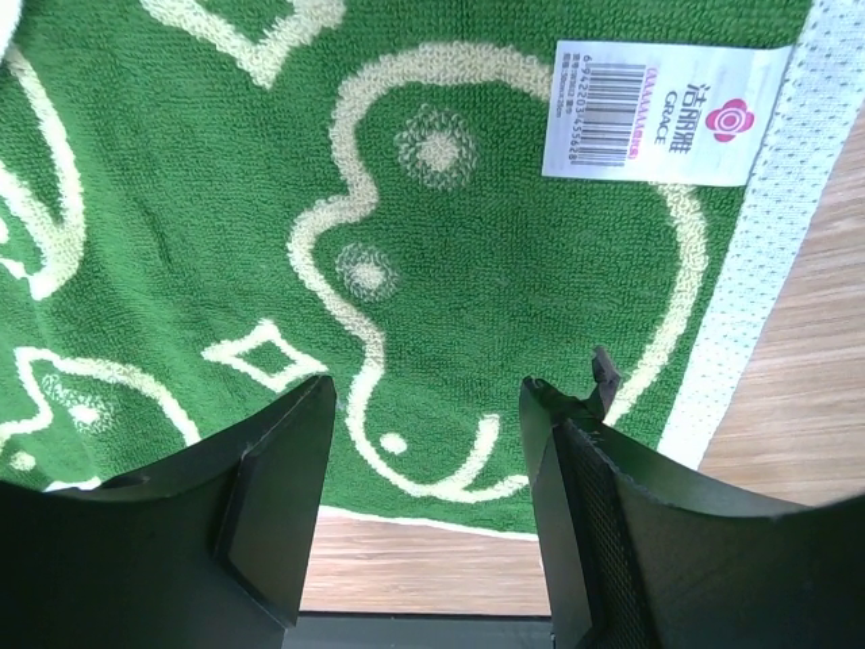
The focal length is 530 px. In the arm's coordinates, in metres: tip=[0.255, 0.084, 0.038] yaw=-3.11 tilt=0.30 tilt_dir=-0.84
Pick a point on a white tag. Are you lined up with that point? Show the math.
White tag: pixel (641, 111)
Spot straight below the gripper: (443, 326)
Offset right in the picture: about 0.045 m
Offset up in the picture: about 0.071 m
Picture right, in the arm's axes = (cos(yaw), sin(yaw)) = (cos(-3.11), sin(-3.11)) = (-1.000, -0.032)
Picture up, in the arm's axes = (-sin(yaw), cos(yaw)) = (0.032, -1.000)
Move = offset right * picture right + offset up * picture up = 0.045 * (-1.000, -0.032) + 0.071 * (0.032, -1.000) = (-0.043, -0.072) m
New position = tip + move = (0.255, 0.084) + (-0.043, -0.072) = (0.212, 0.012) m
Distance to move = sqrt((-0.043)^2 + (-0.072)^2) = 0.084 m
Lined up (within 0.02 m)? 0.084 >= 0.02, so no
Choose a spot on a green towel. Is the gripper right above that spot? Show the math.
Green towel: pixel (262, 195)
Spot straight below the gripper: (443, 326)
Offset right in the picture: about -0.054 m
Offset up in the picture: about 0.041 m
Picture right, in the arm's axes = (cos(yaw), sin(yaw)) = (cos(-3.11), sin(-3.11)) = (-1.000, -0.032)
Picture up, in the arm's axes = (-sin(yaw), cos(yaw)) = (0.032, -1.000)
Move = offset right * picture right + offset up * picture up = -0.054 * (-1.000, -0.032) + 0.041 * (0.032, -1.000) = (0.055, -0.039) m
New position = tip + move = (0.255, 0.084) + (0.055, -0.039) = (0.310, 0.045) m
Distance to move = sqrt(0.055^2 + (-0.039)^2) = 0.067 m
Lined up (within 0.02 m)? 0.067 >= 0.02, so no
